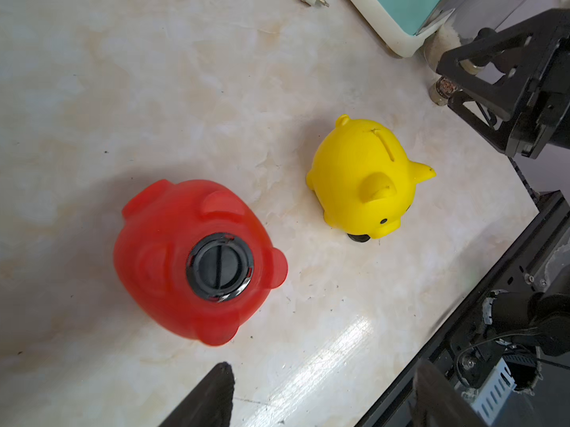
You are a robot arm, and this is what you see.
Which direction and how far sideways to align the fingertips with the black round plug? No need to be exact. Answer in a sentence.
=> I'd say 7 centimetres left.
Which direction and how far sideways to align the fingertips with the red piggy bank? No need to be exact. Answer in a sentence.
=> I'd say 8 centimetres left.
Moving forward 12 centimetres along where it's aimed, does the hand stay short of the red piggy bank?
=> nope
